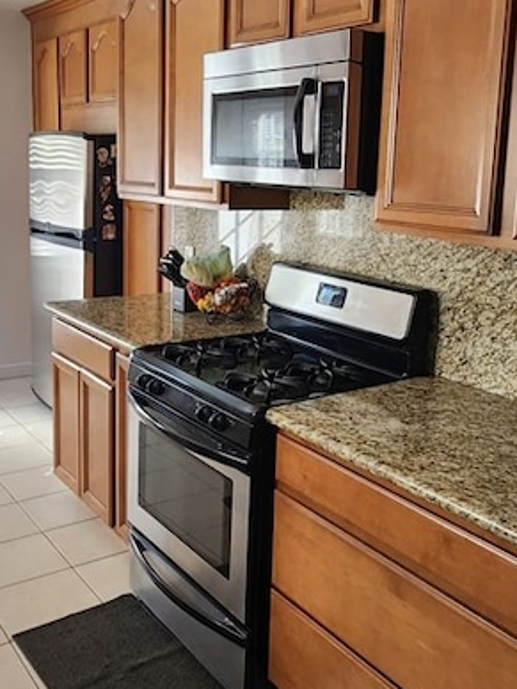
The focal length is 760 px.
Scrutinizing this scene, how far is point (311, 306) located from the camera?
2.68m

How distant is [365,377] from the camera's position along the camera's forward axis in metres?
2.40

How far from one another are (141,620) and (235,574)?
0.68m

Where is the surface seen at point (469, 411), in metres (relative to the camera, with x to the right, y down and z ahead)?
(0.57, 0.17, 2.04)

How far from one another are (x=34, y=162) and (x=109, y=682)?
3134 millimetres

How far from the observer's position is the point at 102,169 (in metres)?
4.06

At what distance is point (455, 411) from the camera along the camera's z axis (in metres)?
2.03

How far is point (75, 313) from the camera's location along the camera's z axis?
3208 mm

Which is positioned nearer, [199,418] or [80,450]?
[199,418]

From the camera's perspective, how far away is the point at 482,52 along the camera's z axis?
175cm

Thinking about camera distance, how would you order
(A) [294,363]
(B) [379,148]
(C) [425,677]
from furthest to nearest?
(A) [294,363] → (B) [379,148] → (C) [425,677]

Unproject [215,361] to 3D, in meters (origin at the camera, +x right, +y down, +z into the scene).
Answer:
(-0.13, 0.05, 2.48)

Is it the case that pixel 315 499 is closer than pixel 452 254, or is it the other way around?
pixel 315 499

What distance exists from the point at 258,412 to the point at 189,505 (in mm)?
526

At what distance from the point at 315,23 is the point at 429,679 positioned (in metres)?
1.79

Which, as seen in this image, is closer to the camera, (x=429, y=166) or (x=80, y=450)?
(x=429, y=166)

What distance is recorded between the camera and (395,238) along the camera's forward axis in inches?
97.3

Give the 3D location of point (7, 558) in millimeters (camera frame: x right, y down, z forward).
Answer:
(-970, 826, 3085)

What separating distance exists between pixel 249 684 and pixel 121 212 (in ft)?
8.77

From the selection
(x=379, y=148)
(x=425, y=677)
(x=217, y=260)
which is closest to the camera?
(x=425, y=677)

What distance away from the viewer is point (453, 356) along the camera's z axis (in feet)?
7.53

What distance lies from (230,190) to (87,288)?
1.65 m

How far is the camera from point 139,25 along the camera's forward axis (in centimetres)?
315
